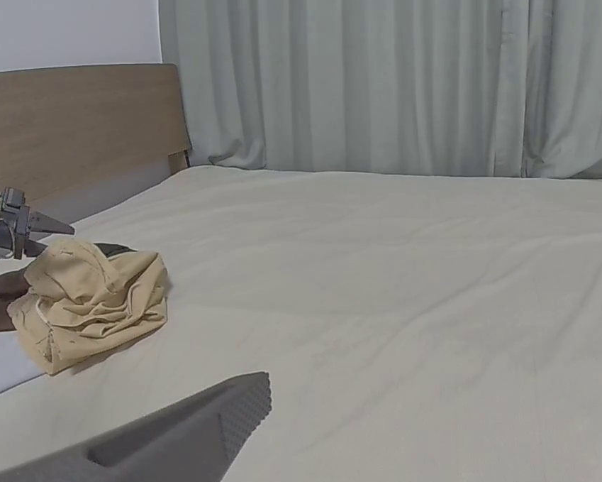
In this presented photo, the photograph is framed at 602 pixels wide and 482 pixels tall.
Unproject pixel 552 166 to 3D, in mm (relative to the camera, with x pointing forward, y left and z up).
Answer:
(1147, -935, 273)

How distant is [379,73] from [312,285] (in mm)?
963

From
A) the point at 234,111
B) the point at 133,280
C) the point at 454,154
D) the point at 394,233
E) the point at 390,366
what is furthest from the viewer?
the point at 234,111

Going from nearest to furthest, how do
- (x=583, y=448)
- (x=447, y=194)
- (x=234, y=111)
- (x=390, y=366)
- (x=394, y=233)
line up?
1. (x=583, y=448)
2. (x=390, y=366)
3. (x=394, y=233)
4. (x=447, y=194)
5. (x=234, y=111)

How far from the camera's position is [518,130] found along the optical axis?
1146mm

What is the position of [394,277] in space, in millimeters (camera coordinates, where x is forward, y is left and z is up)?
(704, -177, -74)

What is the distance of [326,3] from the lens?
1274 mm

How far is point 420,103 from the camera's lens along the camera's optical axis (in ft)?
4.200

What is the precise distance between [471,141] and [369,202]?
1.797 ft

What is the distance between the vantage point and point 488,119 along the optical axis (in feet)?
4.021

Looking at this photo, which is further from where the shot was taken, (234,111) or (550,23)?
(234,111)

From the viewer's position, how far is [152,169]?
1.618 meters

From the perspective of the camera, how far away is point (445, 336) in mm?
516

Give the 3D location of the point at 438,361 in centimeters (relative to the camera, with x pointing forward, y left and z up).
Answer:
(47.5, -17.9, -17.1)

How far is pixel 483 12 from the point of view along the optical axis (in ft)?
3.481

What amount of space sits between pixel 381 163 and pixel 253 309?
0.986 m

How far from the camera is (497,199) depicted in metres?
1.032

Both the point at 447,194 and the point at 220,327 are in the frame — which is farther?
the point at 447,194

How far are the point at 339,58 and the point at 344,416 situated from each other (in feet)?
4.305

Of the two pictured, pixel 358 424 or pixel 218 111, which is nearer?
pixel 358 424

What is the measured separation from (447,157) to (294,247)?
0.832 metres

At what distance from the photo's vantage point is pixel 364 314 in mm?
610

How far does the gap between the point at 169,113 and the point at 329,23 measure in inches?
31.36
